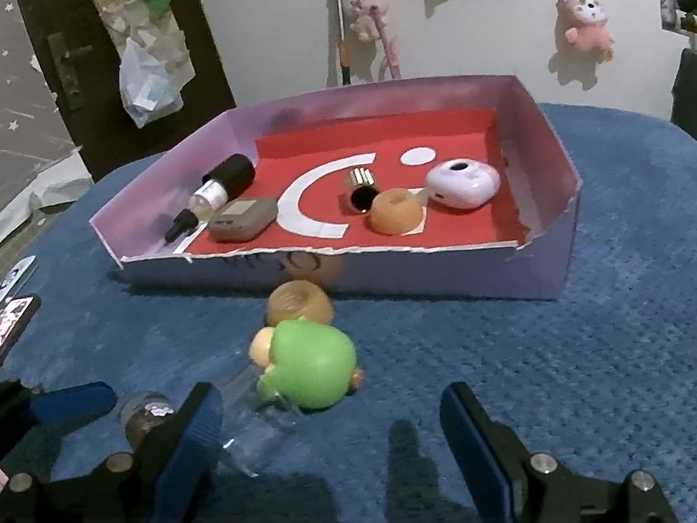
Question: Hey, can you tell me whether the green toy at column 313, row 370 is closer to the camera or farther from it than the white compact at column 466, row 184?
Answer: closer

Question: Based on the image, is the green toy less than 2.2 inches across?
Answer: yes

Question: Moving the lilac tray at column 544, row 181 horizontally to reach the green toy: right or left?
Answer: left

Question: Pretend the robot grabs the green toy and brings it to the white compact. Does the gripper carry it left or right in the frame?
Answer: right

